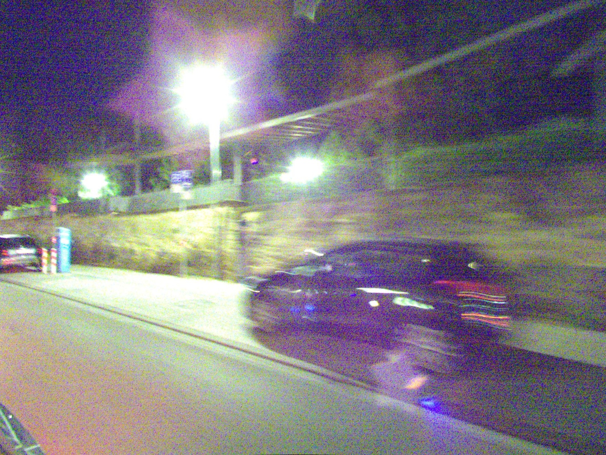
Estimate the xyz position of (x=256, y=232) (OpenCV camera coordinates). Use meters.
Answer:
(-1.44, 0.15, 11.68)

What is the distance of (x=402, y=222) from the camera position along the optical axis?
8625 mm

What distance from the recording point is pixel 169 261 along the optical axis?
14.3 meters

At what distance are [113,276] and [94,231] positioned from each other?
498 cm

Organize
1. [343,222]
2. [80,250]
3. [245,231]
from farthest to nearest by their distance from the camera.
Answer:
[80,250]
[245,231]
[343,222]

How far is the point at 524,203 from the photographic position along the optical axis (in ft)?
23.2

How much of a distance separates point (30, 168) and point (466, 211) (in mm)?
43815

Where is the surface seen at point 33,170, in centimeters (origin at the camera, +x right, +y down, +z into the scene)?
(-2751, -570, 3842)

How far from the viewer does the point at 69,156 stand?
32292 mm

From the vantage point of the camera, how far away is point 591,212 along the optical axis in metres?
6.42

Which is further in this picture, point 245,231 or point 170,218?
point 170,218

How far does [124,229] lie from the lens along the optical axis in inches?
649

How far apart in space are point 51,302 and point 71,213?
48.6 ft

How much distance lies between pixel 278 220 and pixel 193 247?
13.5 feet

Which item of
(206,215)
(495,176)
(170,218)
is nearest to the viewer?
(495,176)

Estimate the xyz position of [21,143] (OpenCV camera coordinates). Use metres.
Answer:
(-31.26, -9.05, 41.70)

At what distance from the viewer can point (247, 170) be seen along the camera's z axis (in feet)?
96.6

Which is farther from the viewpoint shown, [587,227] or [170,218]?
[170,218]

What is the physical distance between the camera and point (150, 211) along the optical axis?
15434 millimetres

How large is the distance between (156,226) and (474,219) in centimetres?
1202

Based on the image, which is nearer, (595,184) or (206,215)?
(595,184)

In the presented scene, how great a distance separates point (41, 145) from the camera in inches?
1633

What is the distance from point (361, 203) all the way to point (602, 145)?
4.93 m
